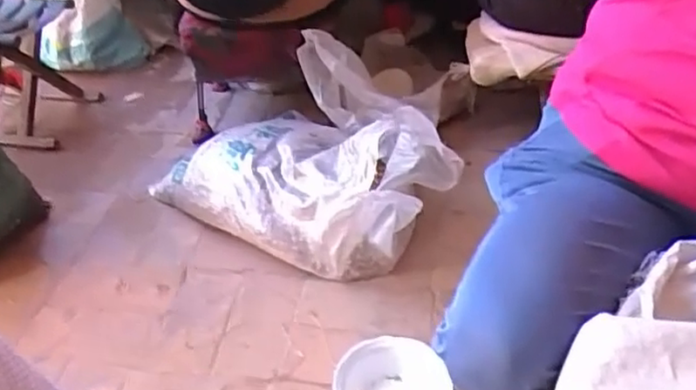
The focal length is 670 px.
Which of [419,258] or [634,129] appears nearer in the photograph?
[634,129]

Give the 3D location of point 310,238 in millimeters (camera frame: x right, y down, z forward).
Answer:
(-68, 79, 1237)

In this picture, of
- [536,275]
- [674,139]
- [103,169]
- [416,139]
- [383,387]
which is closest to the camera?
[536,275]

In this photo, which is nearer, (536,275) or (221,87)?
(536,275)

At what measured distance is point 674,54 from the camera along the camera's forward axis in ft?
2.378

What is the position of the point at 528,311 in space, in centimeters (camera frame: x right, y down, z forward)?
(17.2, 11.1, 64.3)

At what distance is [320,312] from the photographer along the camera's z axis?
3.847ft

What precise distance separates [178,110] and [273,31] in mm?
448

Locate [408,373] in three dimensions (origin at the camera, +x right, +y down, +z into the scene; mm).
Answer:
(95, 282, 1058)

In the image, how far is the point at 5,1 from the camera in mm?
1546

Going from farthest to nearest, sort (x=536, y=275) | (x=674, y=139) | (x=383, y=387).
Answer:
1. (x=383, y=387)
2. (x=674, y=139)
3. (x=536, y=275)

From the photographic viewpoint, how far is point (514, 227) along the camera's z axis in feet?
2.337

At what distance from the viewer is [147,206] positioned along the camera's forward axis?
1407 millimetres

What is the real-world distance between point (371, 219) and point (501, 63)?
0.478 metres

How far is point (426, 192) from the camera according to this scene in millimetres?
1278

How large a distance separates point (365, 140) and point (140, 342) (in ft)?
1.709

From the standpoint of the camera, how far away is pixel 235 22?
1.367 m

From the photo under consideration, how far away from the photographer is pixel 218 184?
1.272 m

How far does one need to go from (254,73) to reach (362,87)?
0.286 m

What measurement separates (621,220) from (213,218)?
0.805 meters

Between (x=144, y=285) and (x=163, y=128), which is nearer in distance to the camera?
(x=144, y=285)

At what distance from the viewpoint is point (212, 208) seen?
128.0 cm

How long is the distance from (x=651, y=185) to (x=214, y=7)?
3.032 ft
